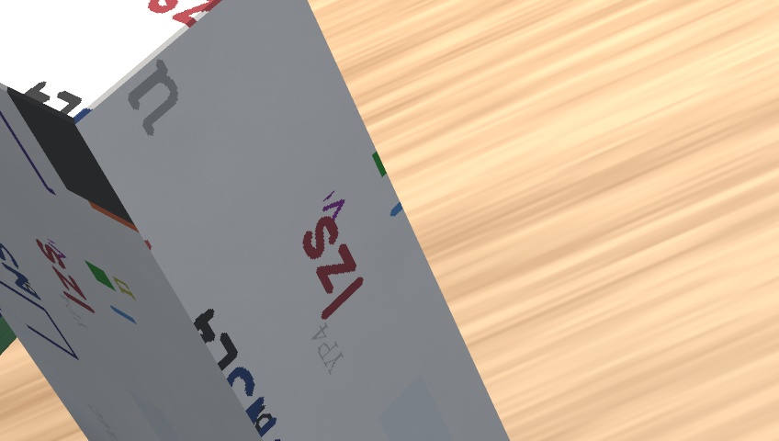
Estimate the camera's range to the point at (613, 143). [mm] Tell me briefly. -> Its depth is about 615 millimeters.
Estimate the camera's range to the point at (676, 119). [mm] Tell me briefly. -> Its depth is about 613 millimeters.
Estimate the camera's range to the point at (63, 317). [mm] Tell me briefly. -> Its depth is about 485 millimeters.
Estimate the camera's range to the point at (8, 207). [mm] Tell me briefly. -> Its depth is about 447 millimeters.
Estimate the camera's range to the point at (52, 296). [mm] Tell me briefly. -> Its depth is about 478 millimeters.
Estimate the camera's range to the point at (79, 354). [mm] Tell me briefly. -> Its depth is about 502 millimeters.
